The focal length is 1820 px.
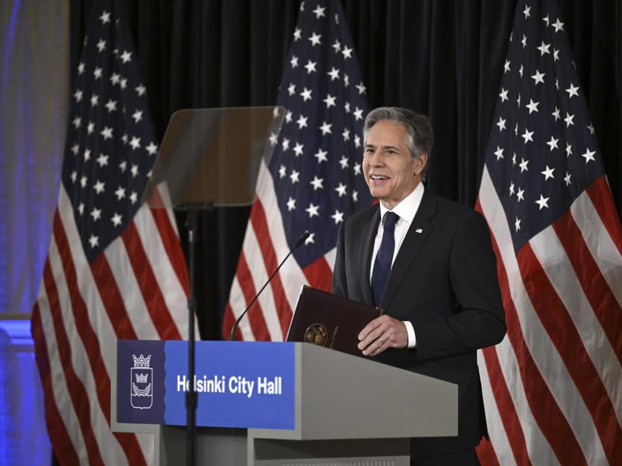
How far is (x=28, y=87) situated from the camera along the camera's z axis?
458 inches

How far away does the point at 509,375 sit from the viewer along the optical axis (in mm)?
8154

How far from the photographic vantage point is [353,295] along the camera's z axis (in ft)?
18.8

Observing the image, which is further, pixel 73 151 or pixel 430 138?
pixel 73 151

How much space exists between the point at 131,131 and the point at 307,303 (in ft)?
19.4

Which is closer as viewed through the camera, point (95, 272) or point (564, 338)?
point (564, 338)

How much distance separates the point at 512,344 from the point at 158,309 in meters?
2.61

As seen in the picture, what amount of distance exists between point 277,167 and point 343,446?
209 inches

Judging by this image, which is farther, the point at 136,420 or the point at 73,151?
the point at 73,151

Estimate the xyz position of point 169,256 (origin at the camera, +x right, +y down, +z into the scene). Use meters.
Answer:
(-0.79, 0.13, 10.15)

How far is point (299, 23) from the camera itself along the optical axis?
978 centimetres

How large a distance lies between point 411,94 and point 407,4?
49 centimetres

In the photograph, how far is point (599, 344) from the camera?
7.84 m

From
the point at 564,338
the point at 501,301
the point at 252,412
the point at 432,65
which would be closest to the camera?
the point at 252,412

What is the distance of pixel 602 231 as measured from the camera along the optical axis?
7.96 metres

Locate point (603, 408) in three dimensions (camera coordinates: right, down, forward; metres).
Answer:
(1.26, 0.75, 7.82)

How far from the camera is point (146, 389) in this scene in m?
4.44

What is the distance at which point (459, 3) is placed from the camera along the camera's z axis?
30.9 ft

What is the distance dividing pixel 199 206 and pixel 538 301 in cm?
366

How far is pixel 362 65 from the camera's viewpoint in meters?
9.88

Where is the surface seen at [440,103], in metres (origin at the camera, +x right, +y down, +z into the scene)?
(0.67, -0.67, 9.40)

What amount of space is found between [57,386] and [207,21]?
90.6 inches

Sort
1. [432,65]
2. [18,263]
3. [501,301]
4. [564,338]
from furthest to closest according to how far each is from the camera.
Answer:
[18,263]
[432,65]
[564,338]
[501,301]
